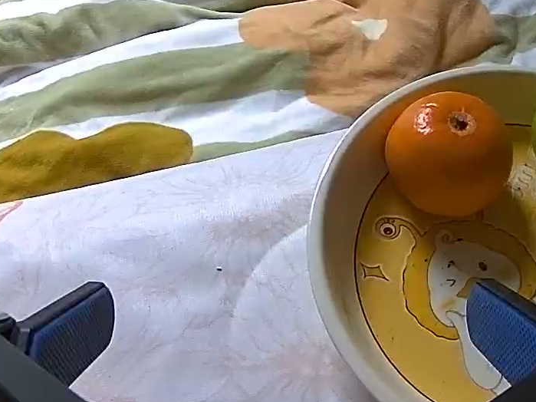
If x were measured rightward from the left edge, which of the bowl at 394,270 and the image centre would have the higher x, the centre or the object?
The object.
If this photo were mirrored side-to-side, on which side of centre would the orange at 445,149 be: right or left?
Left.
